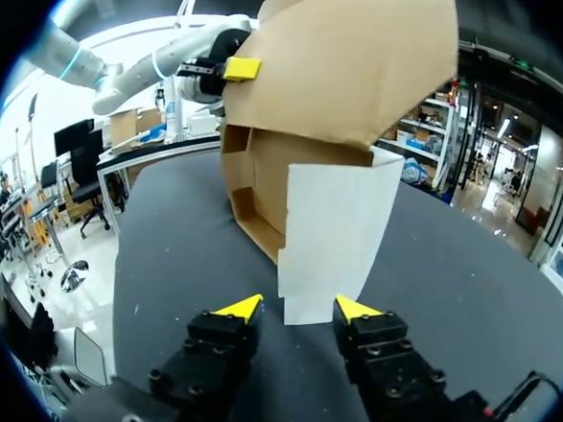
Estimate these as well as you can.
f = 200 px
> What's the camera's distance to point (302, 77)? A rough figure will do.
The camera is separated from point (302, 77) by 11 cm.
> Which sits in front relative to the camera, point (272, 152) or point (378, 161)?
Out of point (272, 152) and point (378, 161), closest to the camera is point (378, 161).
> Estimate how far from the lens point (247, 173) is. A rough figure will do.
Point (247, 173) is at a depth of 28 cm.
